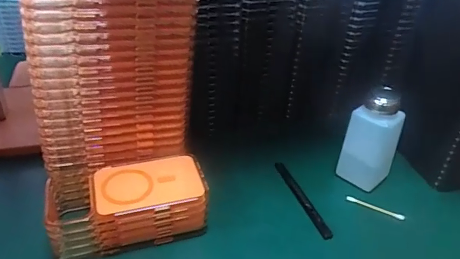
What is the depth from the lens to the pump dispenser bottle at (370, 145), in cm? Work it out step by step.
Opposite edges: (387, 86), (358, 187)
Physical span across the line of sight ≈ 13.4 cm
Span in pixels = √((387 - 358)² + (187 - 86)²) = 105 px
Focal length ≈ 420 px
Distance from the camera = focal length × physical span / span in pixels = 420 × 13.4 / 105 = 53.6 cm
